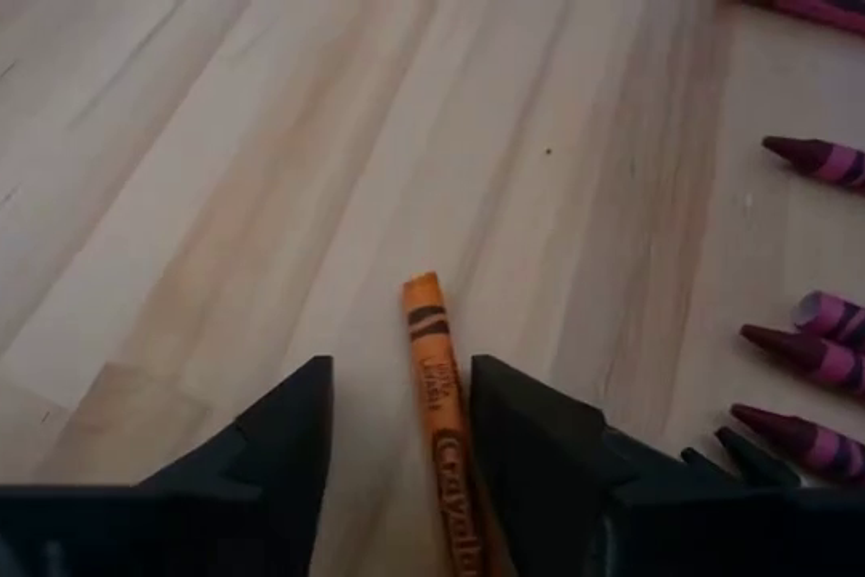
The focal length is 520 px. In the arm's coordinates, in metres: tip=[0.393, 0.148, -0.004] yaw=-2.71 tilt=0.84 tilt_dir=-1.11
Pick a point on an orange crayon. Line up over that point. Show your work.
Orange crayon: at (436, 377)
Where the gripper would land: (411, 383)
Gap right in the image ~ 0.005 m
Gap up in the image ~ -0.001 m
Image right, in the arm's axes = (cos(yaw), sin(yaw)) = (cos(-2.71), sin(-2.71)) = (-0.908, -0.418)
Image up, in the arm's axes = (-sin(yaw), cos(yaw)) = (0.418, -0.908)
Move = gap right * image right + gap up * image up = 0.005 * (-0.908, -0.418) + (-0.001) * (0.418, -0.908) = (-0.005, -0.001) m
Target = tip + move = (0.393, 0.148) + (-0.005, -0.001) = (0.388, 0.147) m
Distance to move = sqrt((-0.005)**2 + (-0.001)**2) = 0.005 m
Lined up before moving (within 0.02 m)? 0.005 < 0.02, so yes
